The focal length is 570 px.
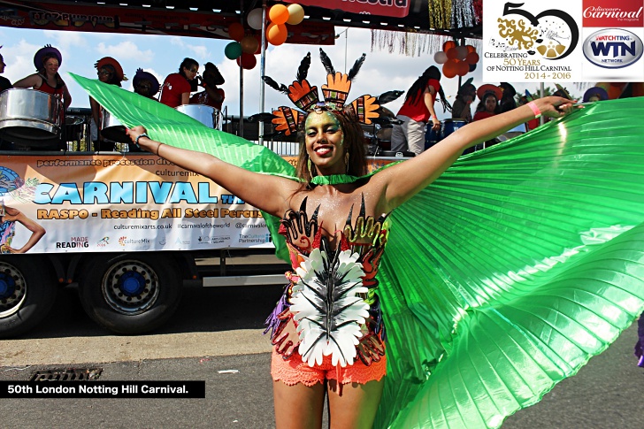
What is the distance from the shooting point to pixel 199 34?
328 inches

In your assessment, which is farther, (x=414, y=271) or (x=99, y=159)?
(x=99, y=159)

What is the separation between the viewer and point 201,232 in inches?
229

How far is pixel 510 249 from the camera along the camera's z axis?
8.39ft

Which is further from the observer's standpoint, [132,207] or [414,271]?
[132,207]

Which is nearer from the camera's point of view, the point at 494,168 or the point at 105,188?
the point at 494,168

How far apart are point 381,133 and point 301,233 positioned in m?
6.15

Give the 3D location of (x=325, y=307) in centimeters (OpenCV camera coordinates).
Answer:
(1, 35, 211)

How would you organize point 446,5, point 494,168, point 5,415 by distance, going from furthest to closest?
1. point 446,5
2. point 5,415
3. point 494,168

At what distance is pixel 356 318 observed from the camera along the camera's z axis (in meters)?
2.09

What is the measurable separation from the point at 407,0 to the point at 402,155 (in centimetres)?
177

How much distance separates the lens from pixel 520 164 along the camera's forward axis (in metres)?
2.57

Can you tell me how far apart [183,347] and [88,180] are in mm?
1879

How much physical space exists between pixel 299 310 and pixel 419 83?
5.73 meters

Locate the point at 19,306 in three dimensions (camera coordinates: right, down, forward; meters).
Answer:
(-2.96, 0.90, 5.55)

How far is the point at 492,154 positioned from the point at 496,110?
6.09 metres

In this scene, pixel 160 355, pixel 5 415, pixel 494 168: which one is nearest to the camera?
pixel 494 168

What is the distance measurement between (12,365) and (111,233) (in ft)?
4.76

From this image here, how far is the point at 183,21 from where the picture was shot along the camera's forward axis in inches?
322

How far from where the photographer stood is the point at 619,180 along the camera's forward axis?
2.34 metres

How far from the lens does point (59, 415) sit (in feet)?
13.0

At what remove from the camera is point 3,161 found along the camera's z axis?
544 centimetres

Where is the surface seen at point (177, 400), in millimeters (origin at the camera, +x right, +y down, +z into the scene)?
(-1087, 1396, 4266)
